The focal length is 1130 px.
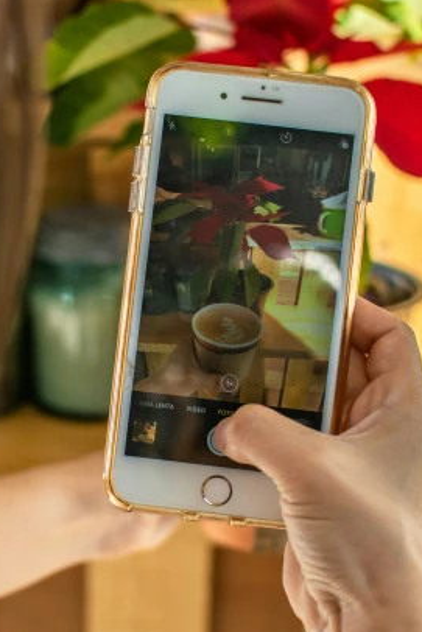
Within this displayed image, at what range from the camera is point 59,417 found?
0.73 metres

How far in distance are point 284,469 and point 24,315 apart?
283 mm

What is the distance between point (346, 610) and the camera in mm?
476

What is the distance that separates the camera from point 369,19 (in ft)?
2.29

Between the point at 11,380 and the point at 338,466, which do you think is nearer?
the point at 338,466

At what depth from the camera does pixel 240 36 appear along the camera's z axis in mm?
618

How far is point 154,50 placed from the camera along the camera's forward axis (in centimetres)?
63

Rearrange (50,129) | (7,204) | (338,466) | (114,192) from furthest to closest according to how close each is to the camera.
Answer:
(114,192) → (50,129) → (338,466) → (7,204)

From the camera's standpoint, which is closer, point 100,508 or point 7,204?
point 7,204

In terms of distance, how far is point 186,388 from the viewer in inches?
21.9

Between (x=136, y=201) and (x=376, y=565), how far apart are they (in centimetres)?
21

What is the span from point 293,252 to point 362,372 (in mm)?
68

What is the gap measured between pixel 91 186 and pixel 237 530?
0.88 ft

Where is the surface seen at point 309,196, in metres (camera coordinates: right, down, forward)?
(0.05, -0.06, 0.56)

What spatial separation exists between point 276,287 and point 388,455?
109 mm

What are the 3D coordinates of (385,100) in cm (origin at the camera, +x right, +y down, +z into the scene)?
(9, -11, 61)

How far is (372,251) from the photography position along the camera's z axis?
29.3 inches

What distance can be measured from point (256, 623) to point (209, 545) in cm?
8

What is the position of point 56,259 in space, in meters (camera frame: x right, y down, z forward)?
(-0.09, -0.03, 0.68)

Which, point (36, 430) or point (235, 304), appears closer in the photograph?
point (235, 304)

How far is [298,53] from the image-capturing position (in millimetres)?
725

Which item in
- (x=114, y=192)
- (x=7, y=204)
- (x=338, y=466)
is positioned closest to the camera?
(x=7, y=204)

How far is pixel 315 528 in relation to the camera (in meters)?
0.48
